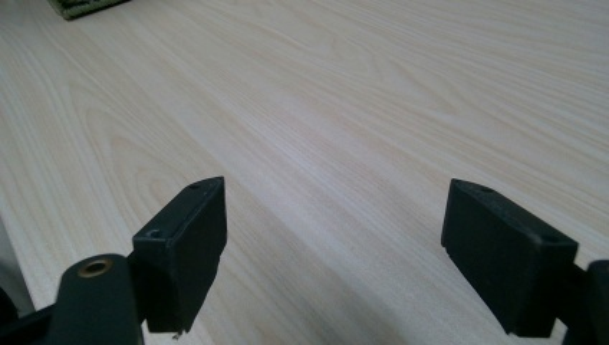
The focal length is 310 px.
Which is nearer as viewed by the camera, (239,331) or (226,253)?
(239,331)

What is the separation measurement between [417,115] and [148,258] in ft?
0.595

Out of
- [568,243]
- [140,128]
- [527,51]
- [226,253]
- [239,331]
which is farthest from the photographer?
[527,51]

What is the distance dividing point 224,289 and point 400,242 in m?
0.084

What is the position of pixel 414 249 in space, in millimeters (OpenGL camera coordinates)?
(52, -36, -147)

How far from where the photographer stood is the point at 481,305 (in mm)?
130

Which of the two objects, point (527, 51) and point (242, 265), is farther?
point (527, 51)

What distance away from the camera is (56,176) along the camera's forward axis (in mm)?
186

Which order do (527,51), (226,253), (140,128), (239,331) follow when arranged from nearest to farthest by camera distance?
(239,331)
(226,253)
(140,128)
(527,51)

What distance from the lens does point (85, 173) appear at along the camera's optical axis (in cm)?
18.7

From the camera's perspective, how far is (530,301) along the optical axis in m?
0.067

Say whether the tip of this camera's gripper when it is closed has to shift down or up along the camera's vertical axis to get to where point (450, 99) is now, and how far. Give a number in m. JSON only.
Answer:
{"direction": "up", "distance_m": 0.055}

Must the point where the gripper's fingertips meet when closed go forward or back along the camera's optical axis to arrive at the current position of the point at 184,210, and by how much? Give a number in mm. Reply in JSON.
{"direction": "back", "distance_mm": 38}

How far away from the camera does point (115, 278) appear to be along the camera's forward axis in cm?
5.8

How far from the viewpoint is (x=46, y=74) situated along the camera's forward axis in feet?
0.833

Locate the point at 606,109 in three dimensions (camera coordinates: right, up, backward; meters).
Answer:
(0.190, 0.039, -0.195)

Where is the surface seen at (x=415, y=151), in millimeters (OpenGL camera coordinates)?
(66, 12, -183)

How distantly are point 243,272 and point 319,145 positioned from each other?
0.086 meters

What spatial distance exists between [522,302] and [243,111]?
184 millimetres

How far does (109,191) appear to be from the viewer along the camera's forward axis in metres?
0.177

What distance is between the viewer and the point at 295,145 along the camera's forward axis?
0.628 feet

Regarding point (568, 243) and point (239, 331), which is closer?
point (568, 243)

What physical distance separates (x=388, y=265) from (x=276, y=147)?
0.094 meters

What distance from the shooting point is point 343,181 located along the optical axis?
0.173 metres

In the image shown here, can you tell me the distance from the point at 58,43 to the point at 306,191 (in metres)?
0.284

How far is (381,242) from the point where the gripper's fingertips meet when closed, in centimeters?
5.5

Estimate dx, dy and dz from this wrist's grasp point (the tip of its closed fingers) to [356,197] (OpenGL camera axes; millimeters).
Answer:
(19, -7, -54)
